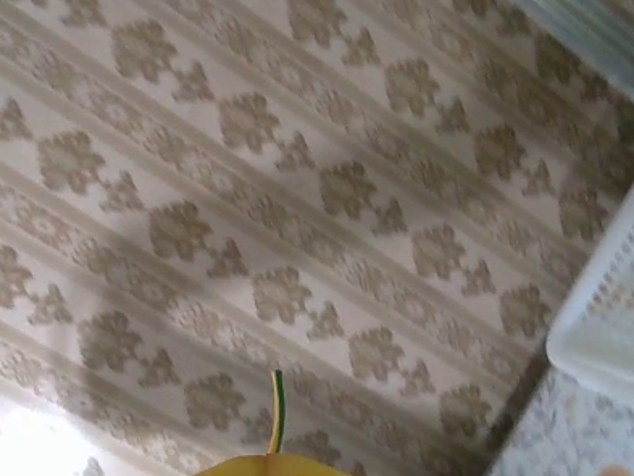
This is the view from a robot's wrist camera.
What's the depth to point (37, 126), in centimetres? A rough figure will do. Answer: about 63 cm
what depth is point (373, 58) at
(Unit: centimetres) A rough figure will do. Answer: about 73 cm
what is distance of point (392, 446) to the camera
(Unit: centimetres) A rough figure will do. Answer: about 76 cm
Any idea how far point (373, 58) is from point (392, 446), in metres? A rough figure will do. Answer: about 0.45 m
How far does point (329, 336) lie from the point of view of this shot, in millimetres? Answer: about 728 mm
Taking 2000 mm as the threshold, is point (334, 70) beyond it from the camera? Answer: nope
